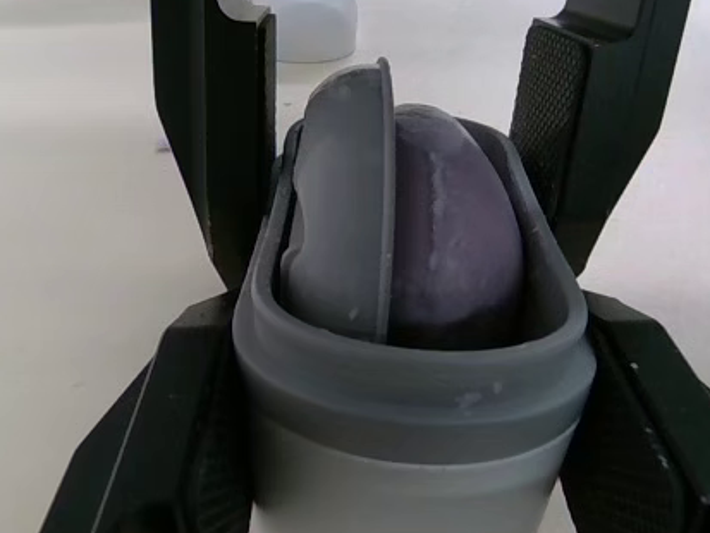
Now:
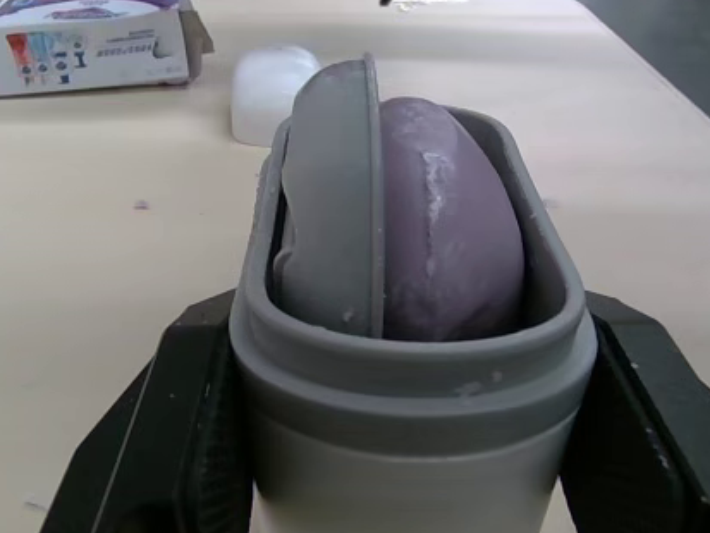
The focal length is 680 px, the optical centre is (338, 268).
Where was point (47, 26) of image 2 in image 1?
out of view
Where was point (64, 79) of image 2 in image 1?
out of view
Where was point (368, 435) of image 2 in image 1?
on the gripper
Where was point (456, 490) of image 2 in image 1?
on the gripper
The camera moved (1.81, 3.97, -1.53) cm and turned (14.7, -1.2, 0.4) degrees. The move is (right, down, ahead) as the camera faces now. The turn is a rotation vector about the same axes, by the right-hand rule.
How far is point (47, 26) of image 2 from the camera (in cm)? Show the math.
In image 1: out of view, so can't triangulate
Depth by eye ~ 29.9 cm
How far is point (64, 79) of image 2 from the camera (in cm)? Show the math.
In image 1: out of view, so can't triangulate
Depth by eye ~ 31.4 cm
